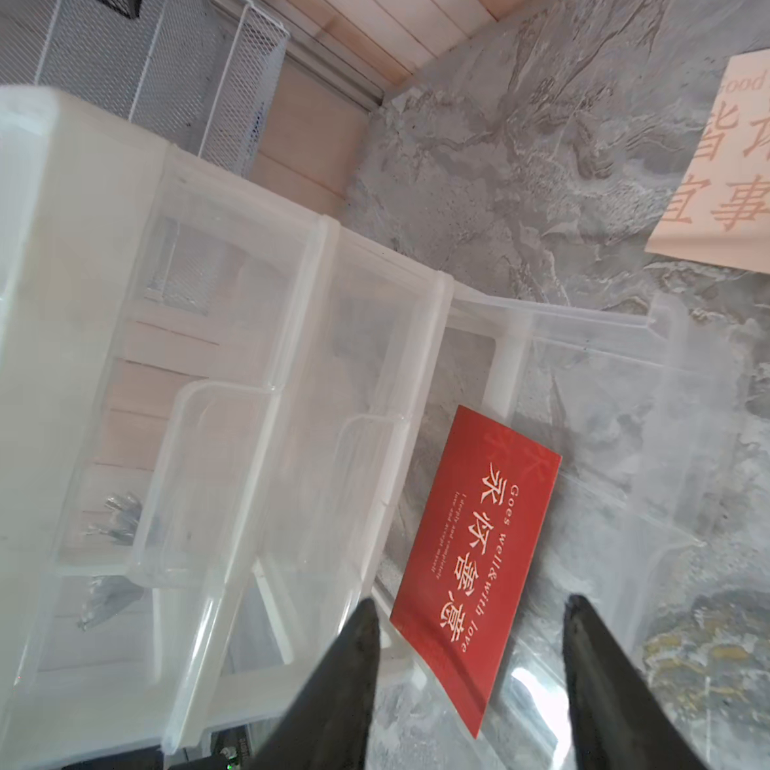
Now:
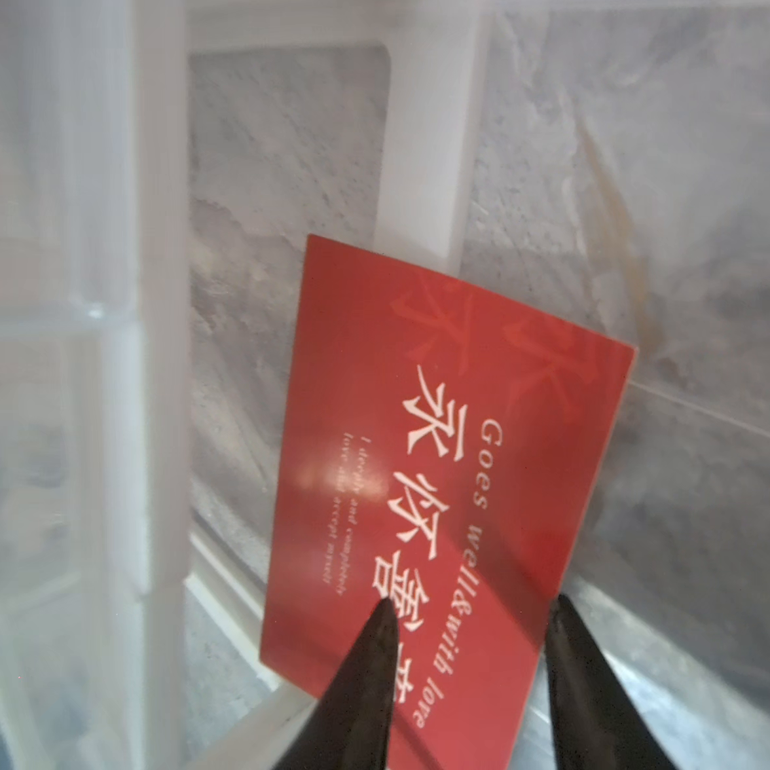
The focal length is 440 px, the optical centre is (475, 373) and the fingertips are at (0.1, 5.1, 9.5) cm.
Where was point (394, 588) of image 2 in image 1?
[463, 573]
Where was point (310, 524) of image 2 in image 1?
[432, 539]
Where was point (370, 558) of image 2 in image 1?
[455, 557]
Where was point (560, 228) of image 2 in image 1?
[544, 413]
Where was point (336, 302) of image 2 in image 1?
[459, 433]
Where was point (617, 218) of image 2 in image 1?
[562, 412]
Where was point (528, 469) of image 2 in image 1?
[525, 507]
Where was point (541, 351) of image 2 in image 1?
[534, 457]
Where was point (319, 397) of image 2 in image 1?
[449, 476]
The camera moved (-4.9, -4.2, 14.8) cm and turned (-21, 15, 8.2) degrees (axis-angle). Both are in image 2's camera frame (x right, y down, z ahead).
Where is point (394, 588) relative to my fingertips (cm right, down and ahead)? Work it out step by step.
In image 1: (463, 573)
Lens distortion: small
With the camera's turn undone = (463, 573) rotated by (21, -15, -8.2) degrees = (366, 410)
Parallax in y = 410 - 588 = -178 px
Pixels from centre = 410 - 373 = 37 px
Depth = (focal length * move down - pixels from centre * move ahead) / parallax = (440 * (-4.2) - 37 * 14.8) / (-178) = (-1848 - 547.6) / (-178) = -2395.6 / (-178) = 13.5 cm
Right of the camera ~ -2.5 cm
Down from the camera ~ 6.2 cm
From the fingertips = (right, down, depth) - fingertips = (-2.5, 6.2, 13.5) - (0.1, 5.1, 9.5) = (-2.6, 1.1, 4.0) cm
If I closed now, would that point be between the fingertips? no
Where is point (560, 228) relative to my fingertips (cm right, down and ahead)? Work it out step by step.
In image 1: (544, 413)
Lens distortion: small
With the camera's turn undone = (544, 413) rotated by (21, -15, -8.2) degrees = (421, 246)
Parallax in x = 421 - 560 = -139 px
Pixels from centre = 421 - 475 = -54 px
Depth = (focal length * move right - pixels from centre * move ahead) / parallax = (440 * (-4.9) - (-54) * 14.8) / (-139) = (-2156 - (-799.2)) / (-139) = -1356.8 / (-139) = 9.8 cm
Right of the camera ~ 1.9 cm
Down from the camera ~ -3.0 cm
From the fingertips = (right, down, depth) - fingertips = (1.9, -3.0, 9.8) - (0.1, 5.1, 9.5) = (1.8, -8.1, 0.3) cm
If I closed now, would that point be between the fingertips? no
